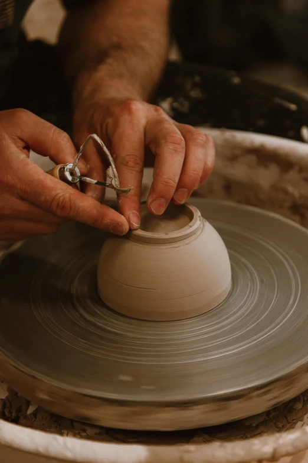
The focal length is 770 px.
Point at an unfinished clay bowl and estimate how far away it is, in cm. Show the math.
Location: (166, 267)
Edge pixels: (98, 284), (227, 252)
Span in the image = √((227 - 98)² + (284 - 252)²) = 133 px
Actual span ≈ 11.9 cm
Distance from the camera = focal length · actual span / span in the image = 770 · 11.9 / 133 = 68.9 cm
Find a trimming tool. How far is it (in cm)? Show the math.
Location: (76, 176)
Edge pixels: (56, 165), (131, 188)
Span in the image = √((131 - 56)² + (188 - 165)²) = 78 px
Actual span ≈ 7.1 cm
Distance from the camera = focal length · actual span / span in the image = 770 · 7.1 / 78 = 70.1 cm
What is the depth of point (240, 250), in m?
0.80
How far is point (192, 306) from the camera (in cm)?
69.6
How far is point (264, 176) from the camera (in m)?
0.94
